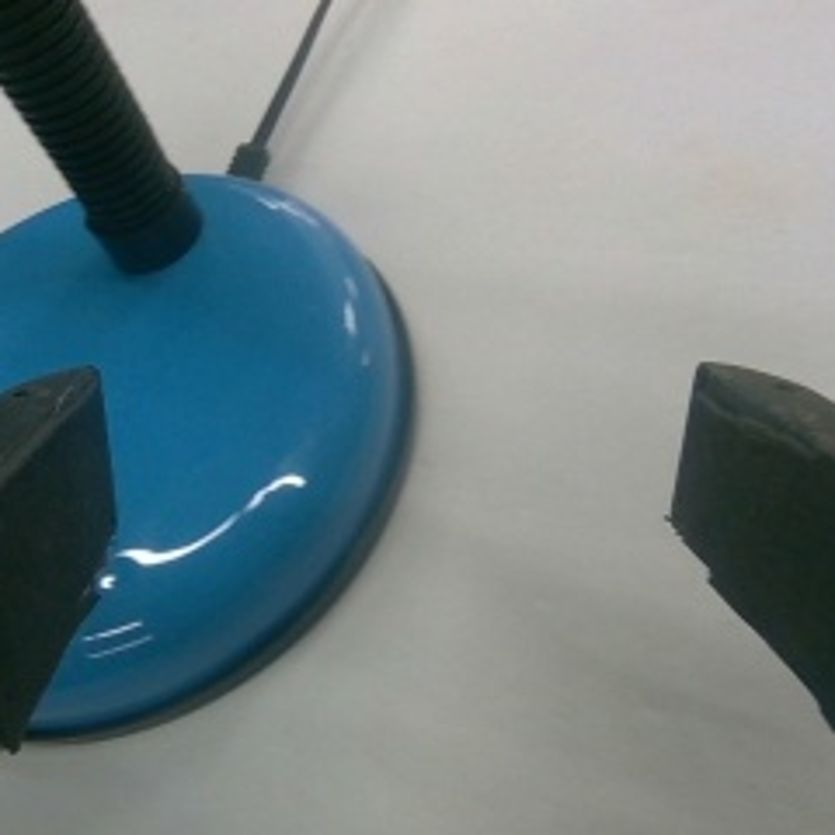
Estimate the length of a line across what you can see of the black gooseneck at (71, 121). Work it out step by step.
Physical span ~ 2.2 cm
Endpoints: (38, 144), (128, 85)
Span in pixels = sqrt((128 - 38)**2 + (144 - 85)**2) = 108 px
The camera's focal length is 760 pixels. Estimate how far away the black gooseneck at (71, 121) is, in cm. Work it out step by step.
Depth = focal length * physical span / span in pixels = 760 * 2.2 / 108 = 15.5 cm
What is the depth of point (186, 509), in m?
0.14
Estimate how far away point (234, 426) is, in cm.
14.5
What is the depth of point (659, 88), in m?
0.21
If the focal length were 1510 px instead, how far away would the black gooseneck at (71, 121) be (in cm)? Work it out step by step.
Depth = focal length * physical span / span in pixels = 1510 * 2.2 / 108 = 30.8 cm
